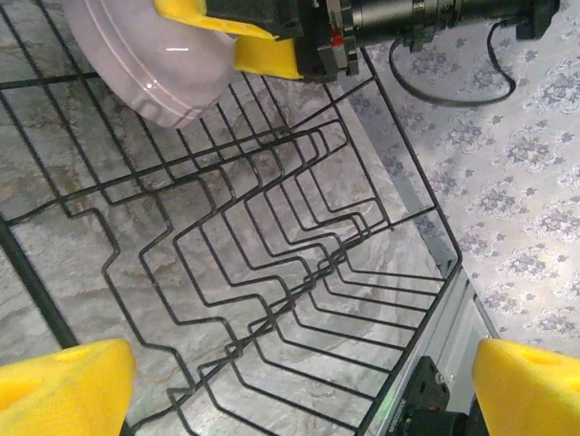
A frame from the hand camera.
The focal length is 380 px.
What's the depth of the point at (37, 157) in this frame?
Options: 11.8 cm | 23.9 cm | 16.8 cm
23.9 cm
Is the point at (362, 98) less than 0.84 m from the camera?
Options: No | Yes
Yes
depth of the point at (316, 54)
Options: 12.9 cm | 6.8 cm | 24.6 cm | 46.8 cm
24.6 cm
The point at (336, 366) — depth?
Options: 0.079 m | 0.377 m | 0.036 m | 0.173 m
0.377 m
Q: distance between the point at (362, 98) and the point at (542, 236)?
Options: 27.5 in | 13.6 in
13.6 in
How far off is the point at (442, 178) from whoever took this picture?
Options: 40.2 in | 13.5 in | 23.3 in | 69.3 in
23.3 in
